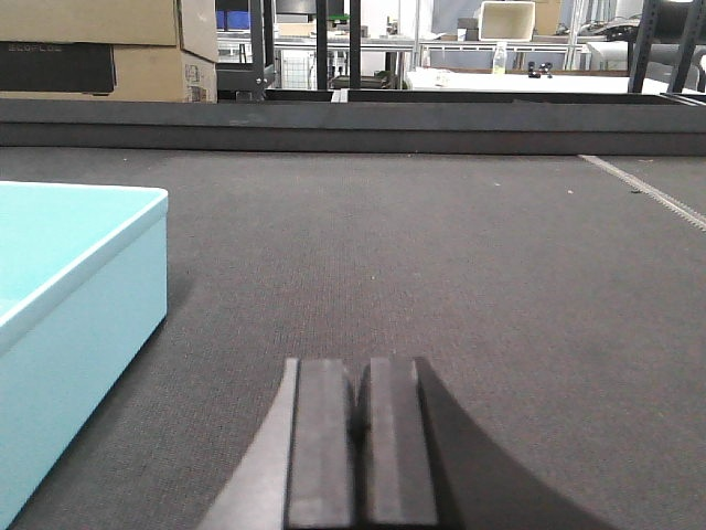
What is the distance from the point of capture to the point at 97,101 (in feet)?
2.820

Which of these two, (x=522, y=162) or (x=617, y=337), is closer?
(x=617, y=337)

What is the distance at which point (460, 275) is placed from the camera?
49.8 cm

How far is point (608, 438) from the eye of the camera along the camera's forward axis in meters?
0.311

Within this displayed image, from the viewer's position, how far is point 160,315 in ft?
1.365

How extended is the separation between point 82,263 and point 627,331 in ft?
1.244

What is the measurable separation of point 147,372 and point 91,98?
67.6 centimetres

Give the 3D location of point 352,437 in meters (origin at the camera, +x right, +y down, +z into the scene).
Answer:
(0.001, 0.030, 0.087)

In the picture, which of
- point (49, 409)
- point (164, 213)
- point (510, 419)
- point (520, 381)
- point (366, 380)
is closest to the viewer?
point (366, 380)

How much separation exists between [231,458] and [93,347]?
0.340 feet

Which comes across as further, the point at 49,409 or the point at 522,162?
the point at 522,162

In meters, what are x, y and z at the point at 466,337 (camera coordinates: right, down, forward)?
(0.087, 0.067, 0.405)

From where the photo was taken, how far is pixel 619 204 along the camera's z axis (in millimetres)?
673

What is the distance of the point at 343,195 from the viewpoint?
0.700 m

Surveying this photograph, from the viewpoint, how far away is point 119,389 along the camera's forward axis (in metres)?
0.351

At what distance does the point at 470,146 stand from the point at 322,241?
42.4cm

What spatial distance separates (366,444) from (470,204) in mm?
612

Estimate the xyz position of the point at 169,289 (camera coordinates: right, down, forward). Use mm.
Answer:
(-156, 36, 470)

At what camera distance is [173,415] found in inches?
12.94

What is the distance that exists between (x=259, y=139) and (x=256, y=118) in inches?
1.44

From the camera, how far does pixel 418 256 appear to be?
537mm

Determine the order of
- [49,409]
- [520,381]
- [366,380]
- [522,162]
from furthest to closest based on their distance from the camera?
[522,162] > [520,381] > [49,409] > [366,380]
